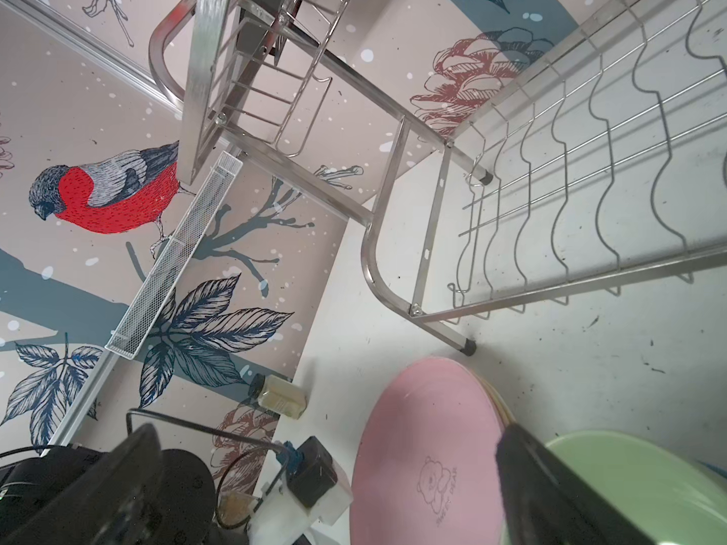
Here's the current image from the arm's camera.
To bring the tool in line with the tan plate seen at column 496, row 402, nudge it right.
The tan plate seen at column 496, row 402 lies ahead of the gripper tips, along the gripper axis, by 12.4 centimeters.
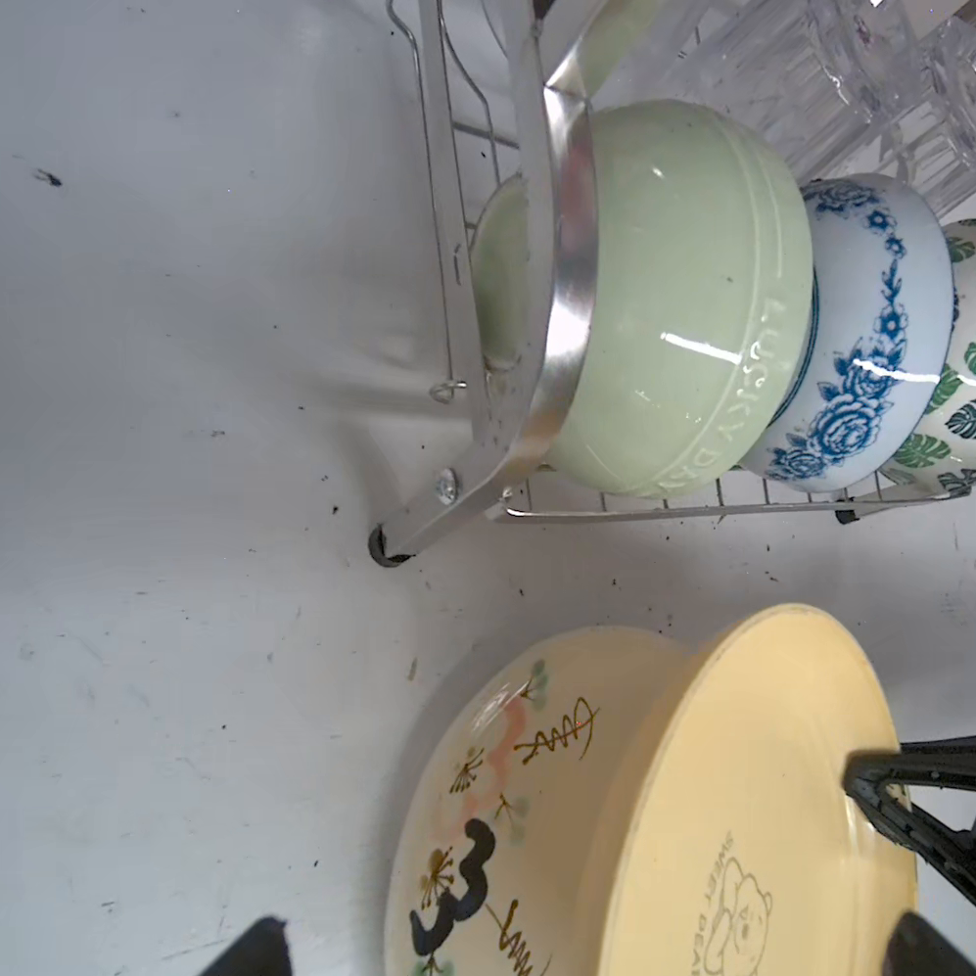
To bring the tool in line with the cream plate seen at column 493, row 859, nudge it left.
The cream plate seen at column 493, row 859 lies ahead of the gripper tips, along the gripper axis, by 12.2 centimeters.
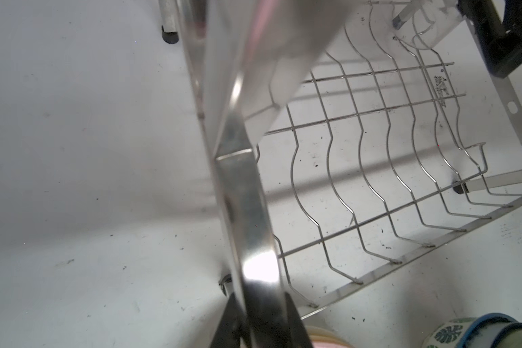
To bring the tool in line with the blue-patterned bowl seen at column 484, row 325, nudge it right.
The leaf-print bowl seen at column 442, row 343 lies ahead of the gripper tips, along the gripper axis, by 5.4 centimeters.
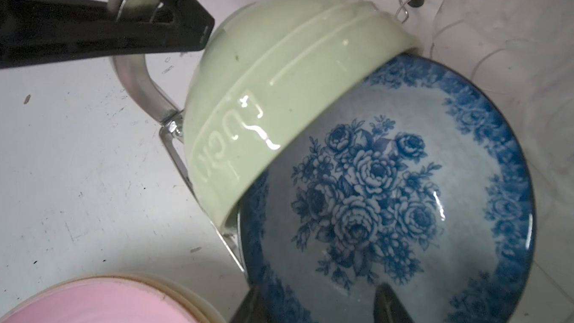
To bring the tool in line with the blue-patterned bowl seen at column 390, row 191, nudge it right.
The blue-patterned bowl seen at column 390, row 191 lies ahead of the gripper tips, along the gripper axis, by 5.1 centimeters.
